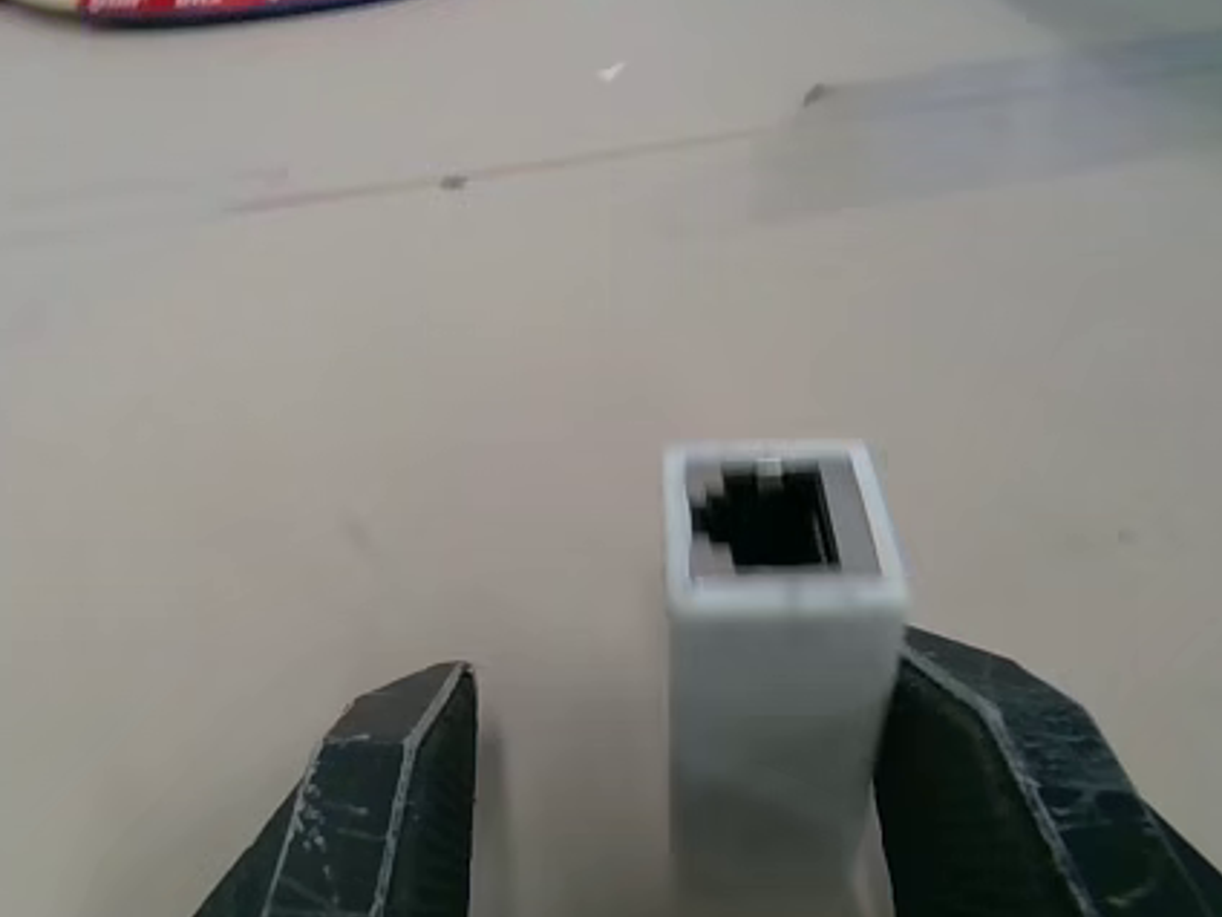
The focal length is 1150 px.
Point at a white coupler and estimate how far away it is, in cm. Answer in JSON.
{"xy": [788, 653], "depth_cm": 8.3}
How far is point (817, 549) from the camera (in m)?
0.089
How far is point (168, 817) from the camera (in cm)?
11.1
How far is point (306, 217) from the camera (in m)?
0.214
